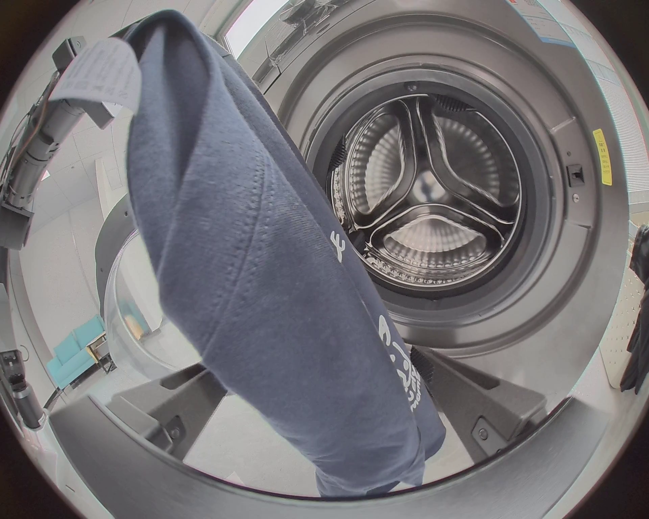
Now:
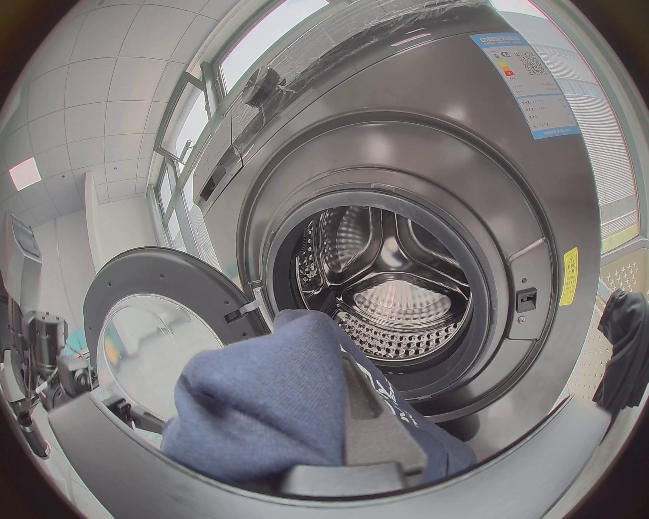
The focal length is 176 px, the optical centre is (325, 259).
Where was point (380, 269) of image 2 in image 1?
[412, 205]
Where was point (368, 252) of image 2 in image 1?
[400, 187]
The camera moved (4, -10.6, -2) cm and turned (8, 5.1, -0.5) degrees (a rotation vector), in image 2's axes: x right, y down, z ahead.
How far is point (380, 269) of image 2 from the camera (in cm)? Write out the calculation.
Same point in image 1: (412, 205)
Lens distortion: too large to triangulate
Estimated depth ≈ 47.7 cm
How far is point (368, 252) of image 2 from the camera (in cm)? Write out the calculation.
Same point in image 1: (400, 187)
Lens distortion: too large to triangulate
Estimated depth ≈ 47.7 cm
